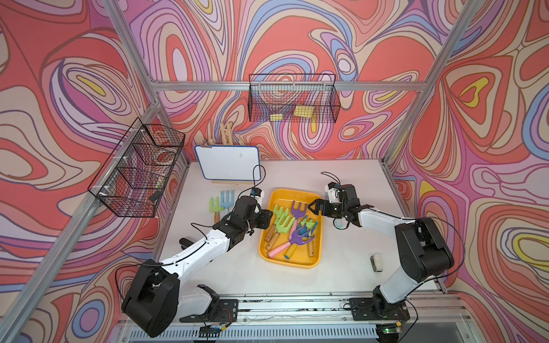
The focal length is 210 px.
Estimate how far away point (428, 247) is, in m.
0.499
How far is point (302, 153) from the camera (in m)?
1.236
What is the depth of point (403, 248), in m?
0.495
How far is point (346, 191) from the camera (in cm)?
75.1
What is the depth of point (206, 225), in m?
0.630
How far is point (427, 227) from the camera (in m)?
0.496
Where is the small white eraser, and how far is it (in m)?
(376, 261), 0.827 m
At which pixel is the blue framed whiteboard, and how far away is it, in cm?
(243, 159), 98.8 cm
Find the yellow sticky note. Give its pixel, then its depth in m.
(304, 111), 0.912 m
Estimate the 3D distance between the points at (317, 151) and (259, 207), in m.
0.674
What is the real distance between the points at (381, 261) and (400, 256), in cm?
36.8
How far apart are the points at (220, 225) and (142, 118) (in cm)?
60.4
